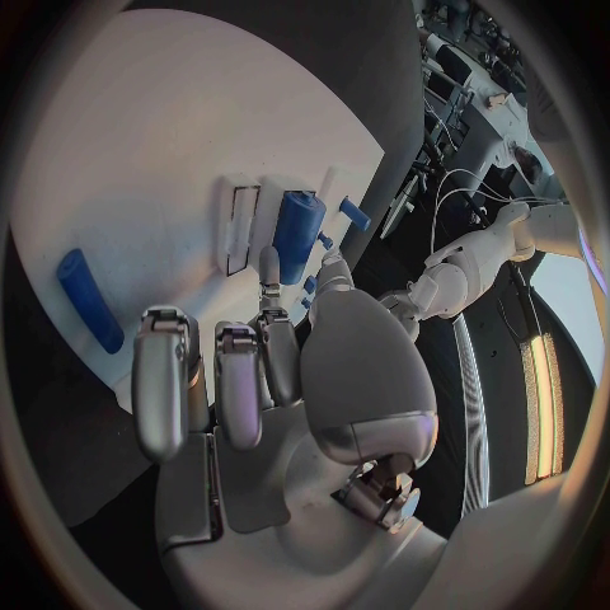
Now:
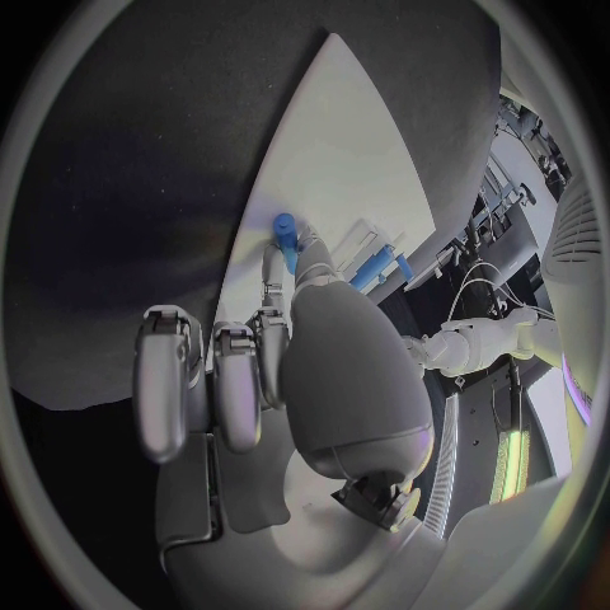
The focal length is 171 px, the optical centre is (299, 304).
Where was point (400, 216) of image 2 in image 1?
[307, 143]
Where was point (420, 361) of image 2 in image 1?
[411, 315]
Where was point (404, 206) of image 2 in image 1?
[303, 123]
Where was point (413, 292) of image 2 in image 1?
[390, 236]
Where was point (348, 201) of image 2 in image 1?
[160, 172]
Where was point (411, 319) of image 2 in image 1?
[396, 263]
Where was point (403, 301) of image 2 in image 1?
[383, 249]
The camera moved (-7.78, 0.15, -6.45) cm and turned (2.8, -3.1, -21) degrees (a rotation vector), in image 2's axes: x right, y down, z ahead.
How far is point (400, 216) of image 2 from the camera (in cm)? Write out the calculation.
Match in image 1: (307, 143)
Lens distortion: too large to triangulate
Estimated depth ≈ 17.8 cm
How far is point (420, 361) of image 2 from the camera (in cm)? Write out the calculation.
Match in image 1: (411, 315)
Lens distortion: too large to triangulate
Estimated depth ≈ 34.9 cm
